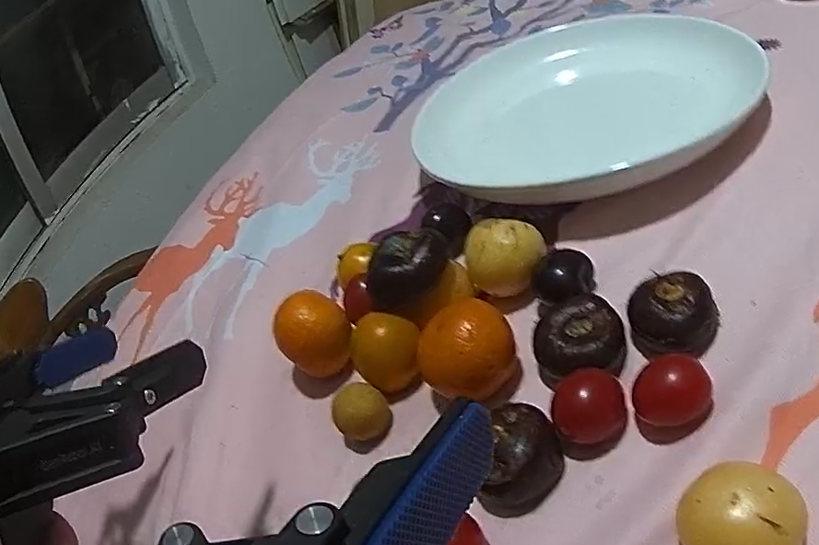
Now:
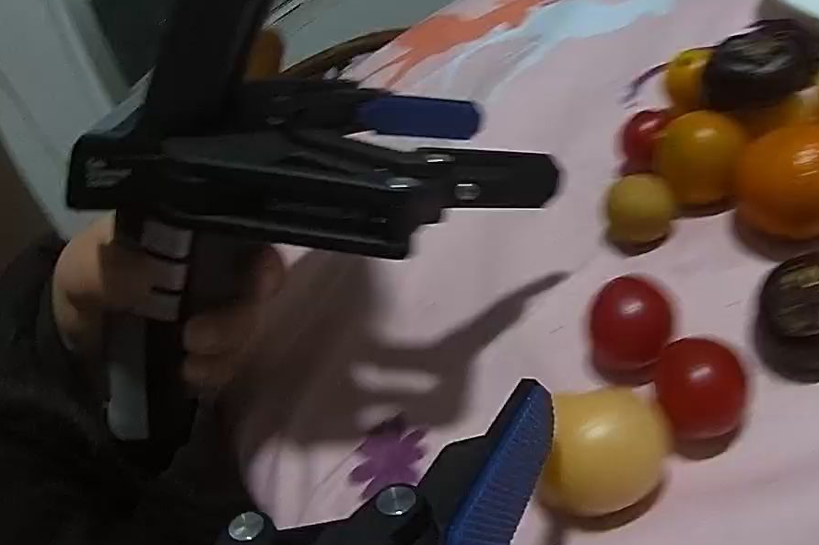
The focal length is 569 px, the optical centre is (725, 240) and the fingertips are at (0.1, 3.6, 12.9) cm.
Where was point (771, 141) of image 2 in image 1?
[436, 324]
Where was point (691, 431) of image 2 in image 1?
out of view
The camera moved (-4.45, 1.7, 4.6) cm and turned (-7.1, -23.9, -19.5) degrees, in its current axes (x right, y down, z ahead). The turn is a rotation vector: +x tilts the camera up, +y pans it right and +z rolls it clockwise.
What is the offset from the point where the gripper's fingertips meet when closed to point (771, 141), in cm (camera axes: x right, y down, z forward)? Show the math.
Match in image 1: (436, 324)
Lens distortion: too large to triangulate
Estimated depth ≈ 20.9 cm
Right of the camera = (x - centre x) × depth / focal length = (771 - 725) × 20.9 / 569 = 1.7 cm
Down from the camera = (y - centre y) × depth / focal length = (141 - 240) × 20.9 / 569 = -3.6 cm
From the fingertips = (right, down, depth) - fingertips = (1.7, -3.6, 20.9) - (0.1, 3.6, 12.9) = (1.6, -7.2, 8.0) cm
Would the fingertips close on that exact spot? no
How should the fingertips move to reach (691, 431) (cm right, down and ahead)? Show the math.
Match in image 1: out of view, so can't triangulate
Estimated depth ≈ 15.7 cm
Right of the camera ≈ -1.0 cm
Down from the camera ≈ 5.5 cm
From the fingertips = (right, down, depth) - fingertips = (-1.0, 5.5, 15.7) - (0.1, 3.6, 12.9) = (-1.1, 1.9, 2.8) cm
Would the fingertips close on that exact spot? no
